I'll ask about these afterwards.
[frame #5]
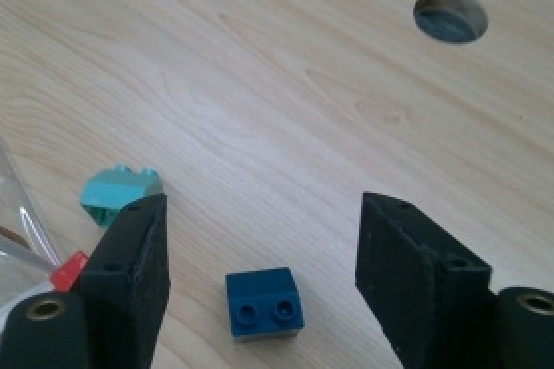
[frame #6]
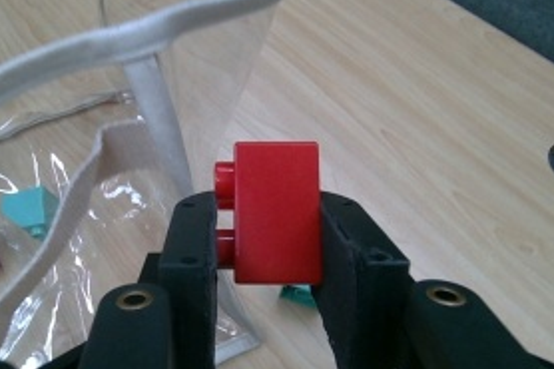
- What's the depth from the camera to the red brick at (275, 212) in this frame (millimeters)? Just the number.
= 97
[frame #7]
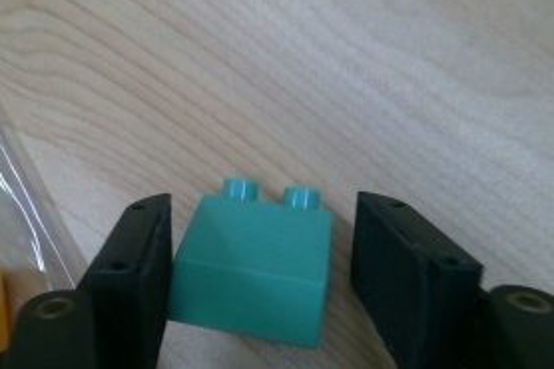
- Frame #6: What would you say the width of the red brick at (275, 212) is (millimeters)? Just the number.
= 19
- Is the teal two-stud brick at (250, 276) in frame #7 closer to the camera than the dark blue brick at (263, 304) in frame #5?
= yes
